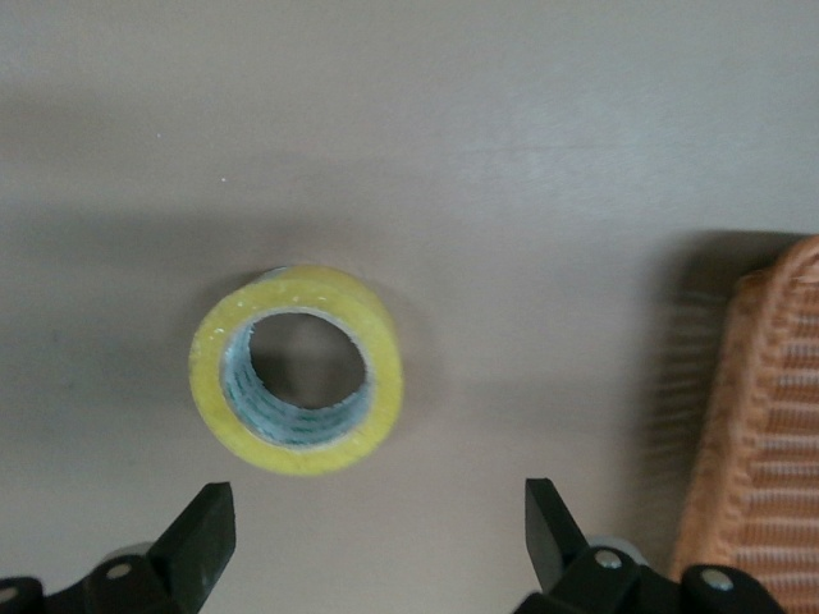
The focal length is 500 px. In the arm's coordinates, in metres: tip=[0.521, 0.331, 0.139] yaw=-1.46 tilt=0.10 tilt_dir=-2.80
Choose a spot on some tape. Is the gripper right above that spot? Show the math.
Tape: at (283, 438)
Going straight down, the gripper lands at: (385, 389)
Gap right in the image ≈ -0.056 m
Gap up in the image ≈ -0.030 m
Image right, in the arm's axes = (cos(yaw), sin(yaw)) = (cos(-1.46), sin(-1.46)) = (0.111, -0.994)
Image up, in the arm's axes = (-sin(yaw), cos(yaw)) = (0.994, 0.111)
Move = gap right × image right + gap up × image up = -0.056 × (0.111, -0.994) + (-0.030) × (0.994, 0.111) = (-0.036, 0.052) m
New position = tip + move = (0.521, 0.331) + (-0.036, 0.052) = (0.485, 0.383) m
Distance to move = √((-0.036)² + 0.052²) = 0.063 m
Lined up (within 0.02 m)? 0.063 ≥ 0.02, so no
